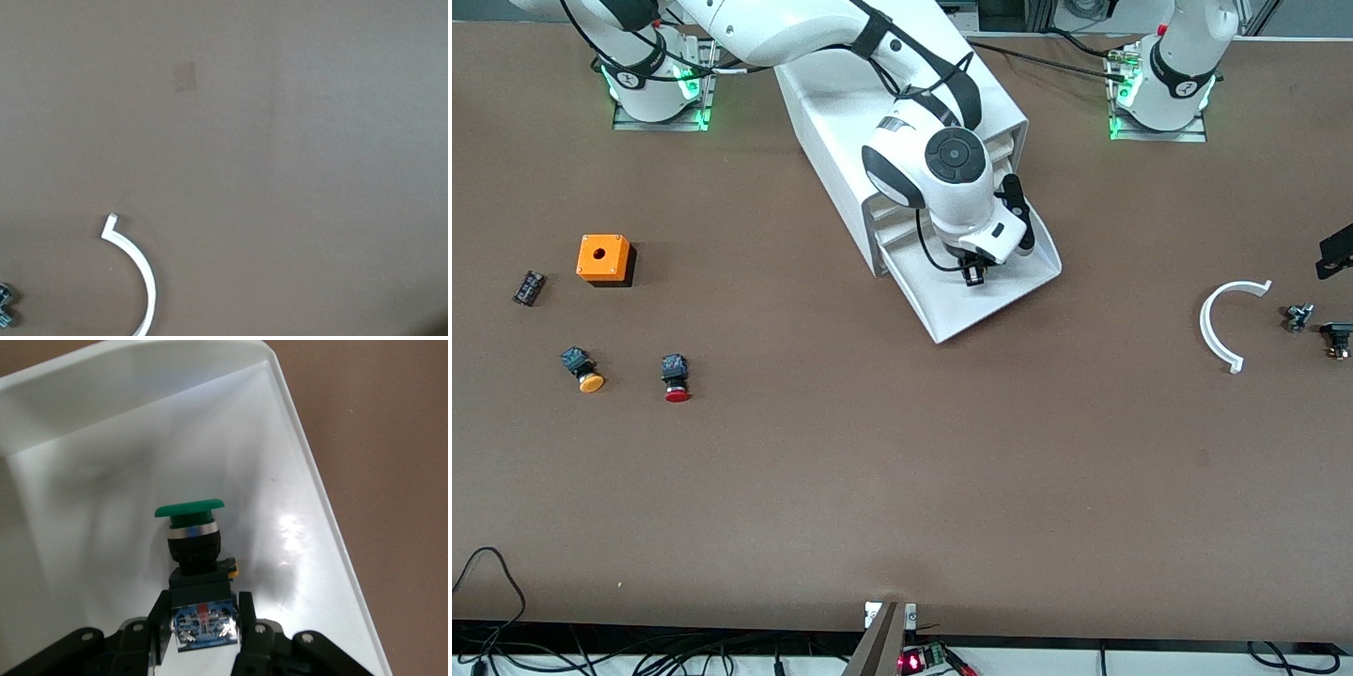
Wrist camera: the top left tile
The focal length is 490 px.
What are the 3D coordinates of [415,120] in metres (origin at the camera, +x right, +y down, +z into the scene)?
(0.206, -0.049, 0.564)

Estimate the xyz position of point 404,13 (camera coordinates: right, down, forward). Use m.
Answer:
(0.187, -0.161, 0.557)

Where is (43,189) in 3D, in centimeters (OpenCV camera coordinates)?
(-19.7, 2.3, 52.0)

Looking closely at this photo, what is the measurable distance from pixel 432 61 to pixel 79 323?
18.93 inches

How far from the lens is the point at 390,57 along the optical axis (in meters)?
0.558

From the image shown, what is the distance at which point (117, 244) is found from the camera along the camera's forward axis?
51.9 cm

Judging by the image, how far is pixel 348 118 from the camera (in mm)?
555

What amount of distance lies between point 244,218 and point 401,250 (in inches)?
7.17

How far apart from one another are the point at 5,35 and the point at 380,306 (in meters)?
0.508

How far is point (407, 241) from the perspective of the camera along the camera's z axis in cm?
56.9

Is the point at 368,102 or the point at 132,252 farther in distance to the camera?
the point at 368,102

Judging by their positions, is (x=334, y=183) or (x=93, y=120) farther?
(x=334, y=183)

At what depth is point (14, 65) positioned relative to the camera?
1.678ft

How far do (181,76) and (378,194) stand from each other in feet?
0.829

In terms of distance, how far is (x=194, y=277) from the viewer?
54.3cm

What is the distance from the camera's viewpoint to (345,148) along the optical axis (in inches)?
21.92

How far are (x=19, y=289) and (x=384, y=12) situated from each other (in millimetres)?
497

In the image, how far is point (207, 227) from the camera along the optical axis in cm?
54.2

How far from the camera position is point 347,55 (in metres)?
0.552

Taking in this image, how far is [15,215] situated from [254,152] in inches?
10.63
